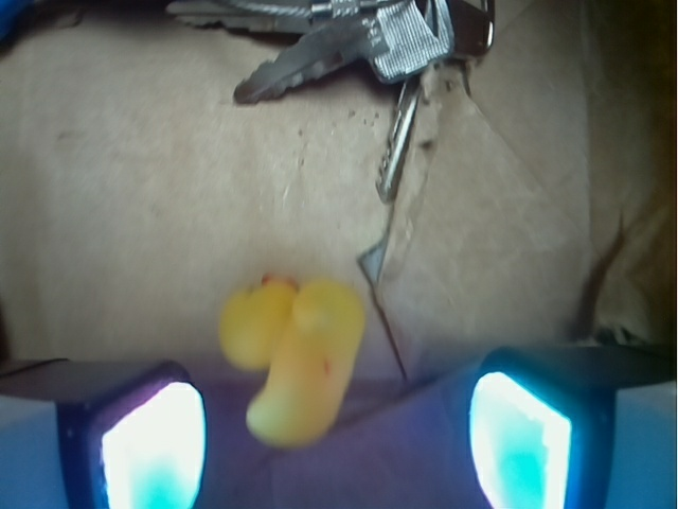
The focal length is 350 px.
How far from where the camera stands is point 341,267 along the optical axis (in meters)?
0.086

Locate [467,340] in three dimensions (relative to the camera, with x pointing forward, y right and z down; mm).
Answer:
(89, 37, 21)

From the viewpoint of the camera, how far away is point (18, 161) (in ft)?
0.244

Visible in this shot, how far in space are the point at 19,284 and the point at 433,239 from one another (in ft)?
0.327

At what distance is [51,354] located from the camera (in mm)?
78

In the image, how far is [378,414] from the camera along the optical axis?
84mm

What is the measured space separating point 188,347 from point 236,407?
18 millimetres

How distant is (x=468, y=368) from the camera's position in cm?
8.8

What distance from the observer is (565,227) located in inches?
3.52

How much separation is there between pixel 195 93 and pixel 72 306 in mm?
57

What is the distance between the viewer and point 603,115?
8.6cm

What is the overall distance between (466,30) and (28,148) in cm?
10.6

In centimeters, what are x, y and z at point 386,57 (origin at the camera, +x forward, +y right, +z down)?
(7.4, 1.4, -4.4)

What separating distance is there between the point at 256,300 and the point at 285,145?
0.123ft

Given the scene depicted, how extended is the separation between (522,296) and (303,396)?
0.211 feet

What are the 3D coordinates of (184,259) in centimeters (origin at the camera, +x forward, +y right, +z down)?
(8.1, -3.2, 0.0)

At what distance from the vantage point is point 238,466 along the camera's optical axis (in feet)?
0.266

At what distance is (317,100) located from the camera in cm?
8.4
